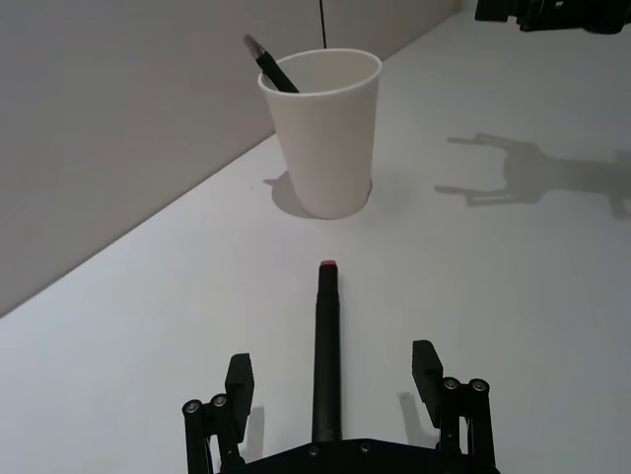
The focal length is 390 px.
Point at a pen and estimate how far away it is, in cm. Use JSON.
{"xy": [327, 372], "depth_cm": 21.9}
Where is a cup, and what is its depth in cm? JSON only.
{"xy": [325, 122], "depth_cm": 26.2}
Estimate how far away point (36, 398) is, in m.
0.231
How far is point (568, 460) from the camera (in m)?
0.188
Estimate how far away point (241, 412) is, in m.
0.155
